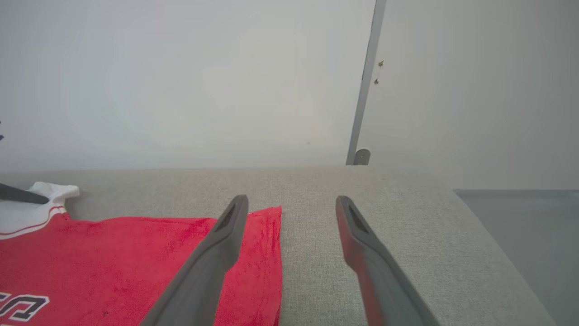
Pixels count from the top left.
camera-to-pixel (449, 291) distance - 9 in
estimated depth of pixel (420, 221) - 12 in
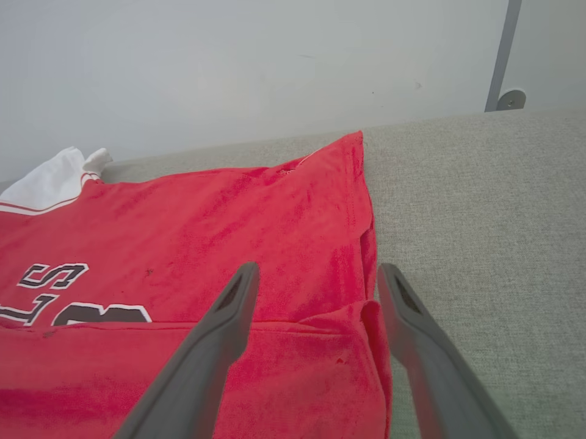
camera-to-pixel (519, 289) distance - 7 in
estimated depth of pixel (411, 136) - 12 in
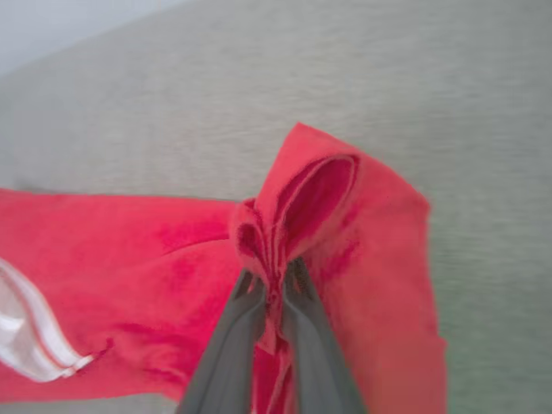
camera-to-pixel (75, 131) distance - 10 in
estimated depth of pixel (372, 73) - 7 in
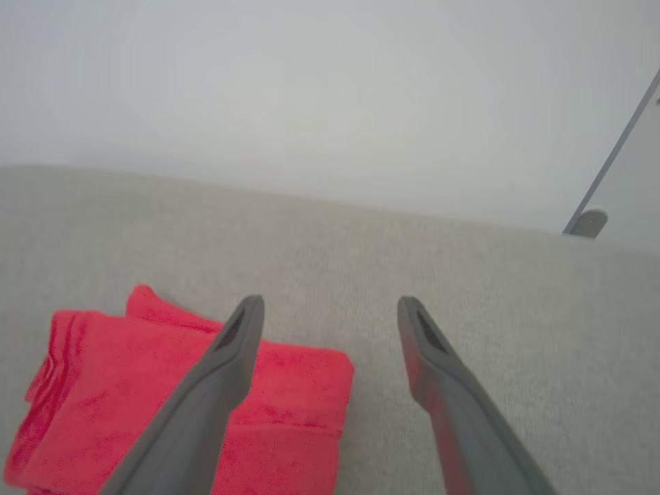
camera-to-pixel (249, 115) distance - 21 in
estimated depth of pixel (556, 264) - 14 in
